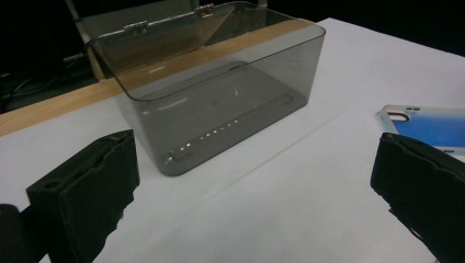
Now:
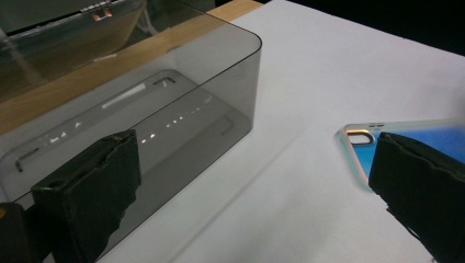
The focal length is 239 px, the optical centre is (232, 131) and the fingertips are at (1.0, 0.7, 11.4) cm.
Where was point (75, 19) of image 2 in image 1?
[190, 14]
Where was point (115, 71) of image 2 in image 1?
[195, 62]
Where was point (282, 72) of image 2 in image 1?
[332, 71]
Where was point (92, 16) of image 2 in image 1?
[201, 14]
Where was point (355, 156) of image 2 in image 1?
[394, 128]
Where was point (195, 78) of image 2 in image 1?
[263, 68]
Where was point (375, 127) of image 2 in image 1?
[412, 110]
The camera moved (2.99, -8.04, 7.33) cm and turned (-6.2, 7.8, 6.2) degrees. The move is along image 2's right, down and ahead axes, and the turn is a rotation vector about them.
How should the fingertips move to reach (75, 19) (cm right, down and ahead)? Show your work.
Match in image 1: (190, 14)
Lens distortion: small
Corrected for the turn = (190, 14) rotated by (6.2, -7.8, -6.2) degrees = (136, -18)
Parallax in x = 136 - 75 = 61 px
Pixels from centre = 136 - 232 = -96 px
Depth = (focal length * move right - pixels from centre * move ahead) / parallax = (239 * 2.99 - (-96) * 7.33) / 61 = (714.61 - (-703.68)) / 61 = 1418.29 / 61 = 23.3 cm
Right of the camera: about -15.6 cm
Down from the camera: about -11.1 cm
From the fingertips = (right, down, depth) - fingertips = (-15.6, -11.1, 23.3) - (1.0, 0.7, 11.4) = (-16.6, -11.8, 11.9) cm
Is that point where the fingertips would close? no
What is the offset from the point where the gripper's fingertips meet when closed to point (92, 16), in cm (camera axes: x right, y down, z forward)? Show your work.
Match in image 1: (201, 14)
Lens distortion: small
Corrected for the turn = (201, 14) rotated by (6.2, -7.8, -6.2) degrees = (149, -18)
Parallax in x = 149 - 92 = 57 px
Pixels from centre = 149 - 232 = -83 px
Depth = (focal length * move right - pixels from centre * move ahead) / parallax = (239 * 2.99 - (-83) * 7.33) / 57 = (714.61 - (-608.39)) / 57 = 1323 / 57 = 23.2 cm
Right of the camera: about -13.8 cm
Down from the camera: about -11.3 cm
From the fingertips = (right, down, depth) - fingertips = (-13.8, -11.3, 23.2) - (1.0, 0.7, 11.4) = (-14.8, -12.0, 11.8) cm
Is that point where the fingertips would close? no
